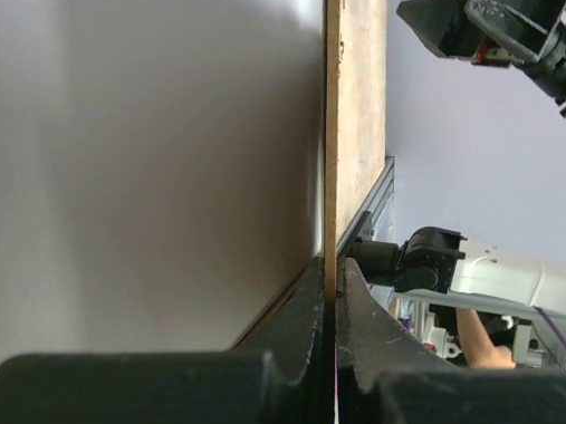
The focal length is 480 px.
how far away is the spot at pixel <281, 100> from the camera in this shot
16.7 in.
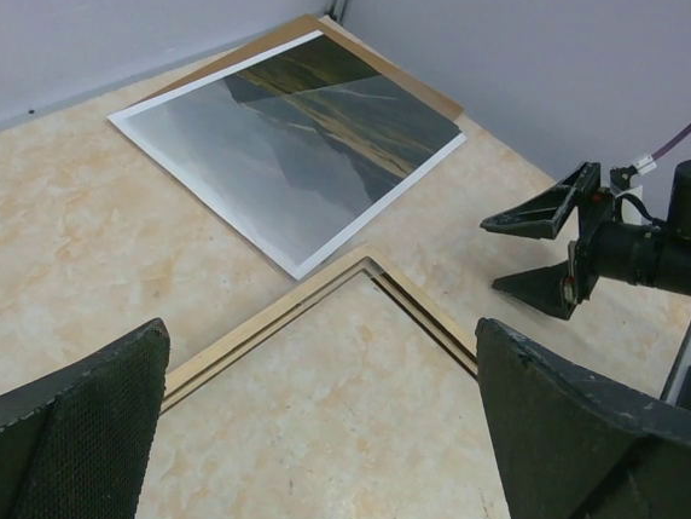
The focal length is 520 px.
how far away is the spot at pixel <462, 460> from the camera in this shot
18.6 in.
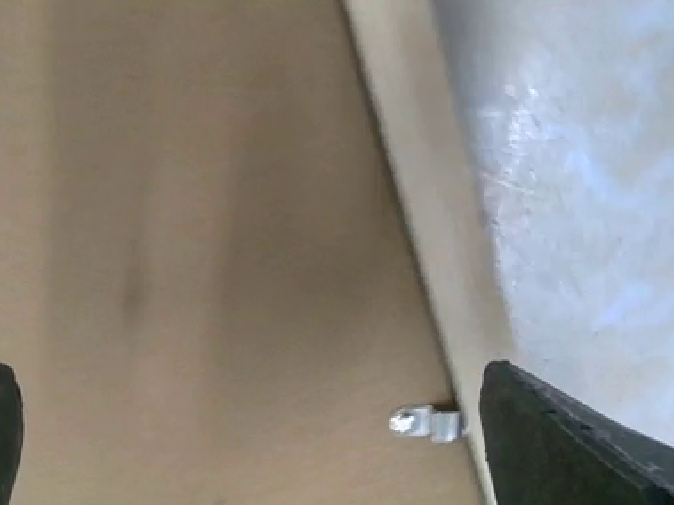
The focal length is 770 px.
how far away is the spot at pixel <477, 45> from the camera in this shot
6.5 in.
